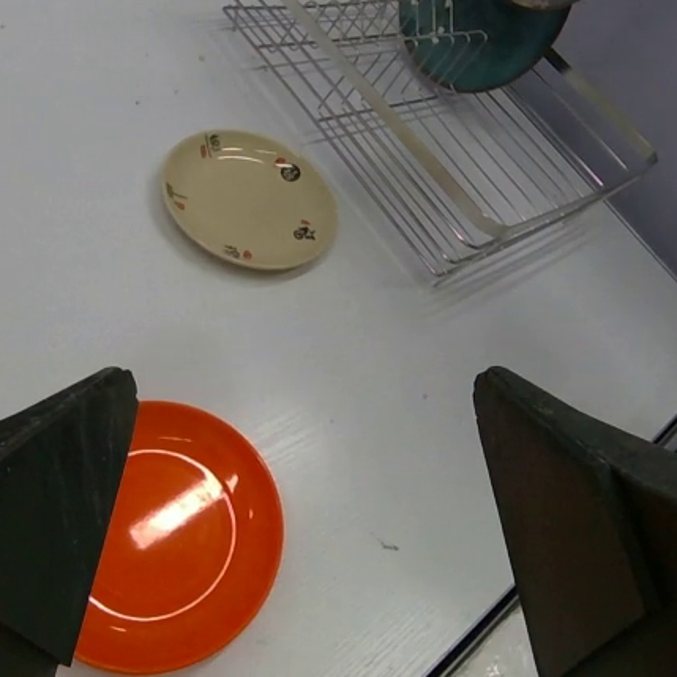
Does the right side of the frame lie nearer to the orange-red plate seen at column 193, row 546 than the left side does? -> no
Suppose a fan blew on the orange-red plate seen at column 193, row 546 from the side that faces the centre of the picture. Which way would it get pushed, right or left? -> left
